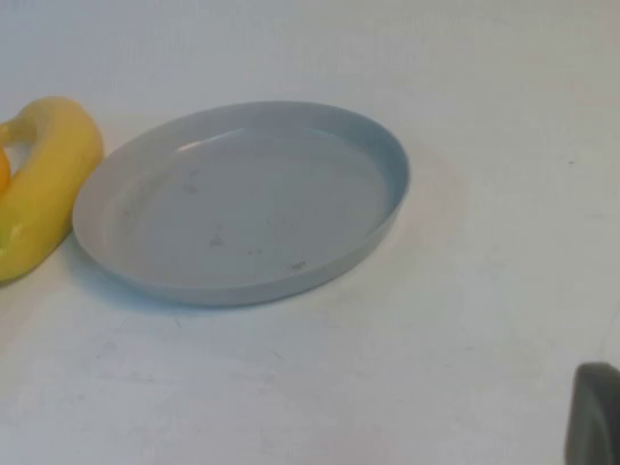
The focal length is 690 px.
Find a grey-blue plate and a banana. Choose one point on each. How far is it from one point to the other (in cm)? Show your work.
Grey-blue plate: pixel (245, 200), depth ≈ 41.8 cm
Banana: pixel (40, 188), depth ≈ 39.5 cm
Gap in the image plane ≈ 11.2 cm
Depth gap = 41.8 - 39.5 = 2.3 cm
Straight-line distance = sqrt(gap in the image plane^2 + depth gap^2) = sqrt(11.2^2 + 2.3^2) = 11.4 cm
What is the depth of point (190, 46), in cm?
61.6
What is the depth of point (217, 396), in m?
0.308
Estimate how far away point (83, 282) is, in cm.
37.9
